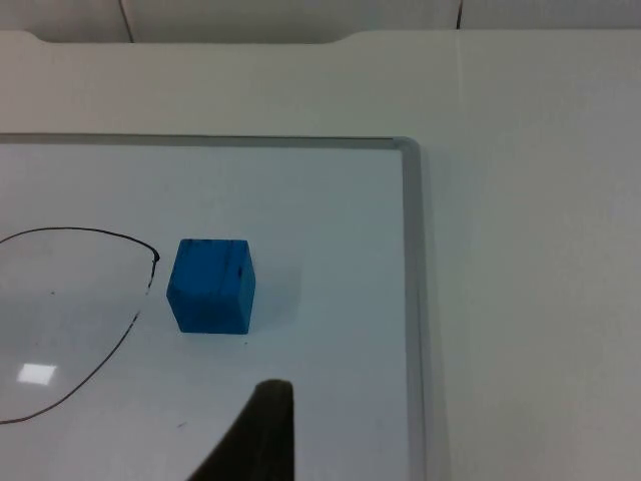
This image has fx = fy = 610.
How far does pixel (612, 379) lie from the point of view of this shot in inches? 16.3 inches or so.
I'd like to know the distance between pixel (573, 161) and pixel (551, 183). Measure in inches. Close to 1.5 inches.
Find a blue cube. Give the pixel, then the depth in inches. Don't guess: give "skip" if it isn't shown. (211, 286), 16.2 inches
